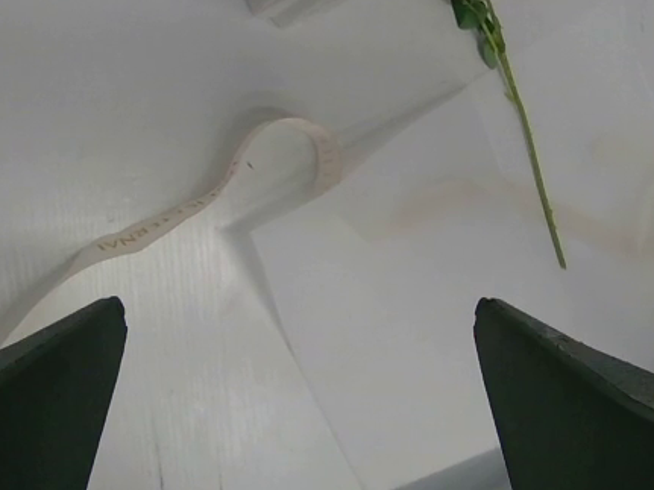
- Relative to the camera, is pixel (132, 240) nearer than pixel (586, 173)? True or false?
- true
- What's the depth to pixel (431, 85)?
- It's roughly 0.504 m from the lens.
- distance camera pixel (581, 144)
- 0.621 m from the camera.
- Which is at a greater distance from the camera, pixel (31, 158) or pixel (515, 264)?
- Farther: pixel (515, 264)
- What depth does the camera see pixel (84, 267) at?
- About 0.343 m.
